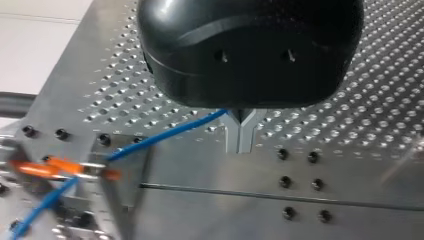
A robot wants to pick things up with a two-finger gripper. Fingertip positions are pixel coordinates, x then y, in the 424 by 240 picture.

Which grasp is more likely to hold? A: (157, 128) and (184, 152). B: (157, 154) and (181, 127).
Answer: A

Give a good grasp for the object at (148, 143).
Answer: [[150, 129], [182, 151]]

